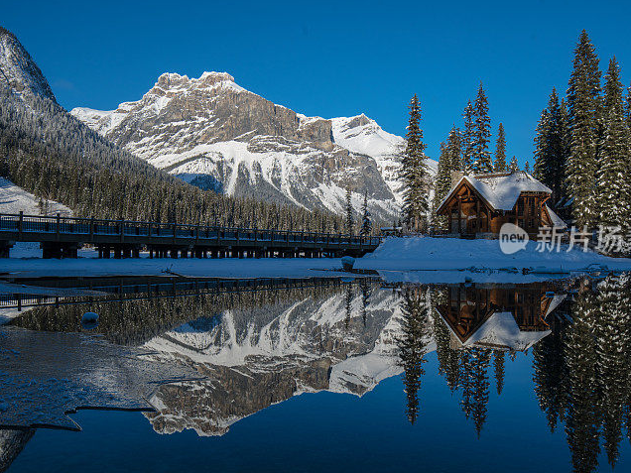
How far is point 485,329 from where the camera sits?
11.7 m

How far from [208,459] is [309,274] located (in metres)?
26.4

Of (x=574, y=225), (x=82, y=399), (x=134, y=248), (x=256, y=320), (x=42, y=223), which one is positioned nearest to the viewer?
(x=82, y=399)

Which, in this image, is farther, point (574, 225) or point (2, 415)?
point (574, 225)

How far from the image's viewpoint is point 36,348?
893 centimetres

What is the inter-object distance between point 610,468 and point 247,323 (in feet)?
28.7

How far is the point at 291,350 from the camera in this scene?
9329 mm

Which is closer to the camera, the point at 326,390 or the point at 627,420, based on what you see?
the point at 627,420

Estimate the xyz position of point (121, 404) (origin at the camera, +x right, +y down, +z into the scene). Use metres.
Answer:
(-2.27, 1.96, 6.13)

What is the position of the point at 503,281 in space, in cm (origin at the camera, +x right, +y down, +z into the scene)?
(986, 234, 2724)

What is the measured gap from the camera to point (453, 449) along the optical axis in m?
4.94

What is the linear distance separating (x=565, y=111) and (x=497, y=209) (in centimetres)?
2919

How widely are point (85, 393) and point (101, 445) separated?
1.80 meters

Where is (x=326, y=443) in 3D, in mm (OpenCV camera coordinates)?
(112, 2025, 5090)

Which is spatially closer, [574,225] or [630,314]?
[630,314]

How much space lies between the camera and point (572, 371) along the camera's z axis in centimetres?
785

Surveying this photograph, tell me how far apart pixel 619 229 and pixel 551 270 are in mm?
22064

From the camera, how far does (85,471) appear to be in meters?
4.32

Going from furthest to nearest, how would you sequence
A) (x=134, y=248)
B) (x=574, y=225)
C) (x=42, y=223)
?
(x=574, y=225)
(x=134, y=248)
(x=42, y=223)

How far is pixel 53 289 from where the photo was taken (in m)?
19.3

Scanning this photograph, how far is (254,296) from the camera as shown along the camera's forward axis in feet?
60.2

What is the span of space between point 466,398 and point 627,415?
5.89ft

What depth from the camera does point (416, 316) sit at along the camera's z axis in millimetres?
13857
